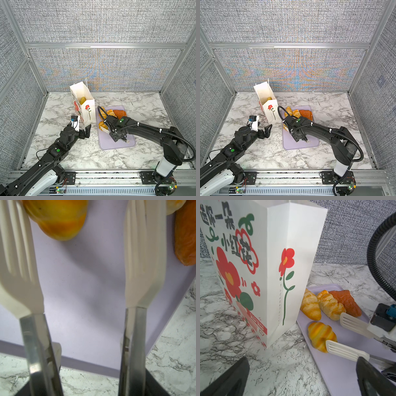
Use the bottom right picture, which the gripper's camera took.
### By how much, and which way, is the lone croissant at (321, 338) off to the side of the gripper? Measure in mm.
Right: 52 mm.

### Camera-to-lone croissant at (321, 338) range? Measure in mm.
275 mm.

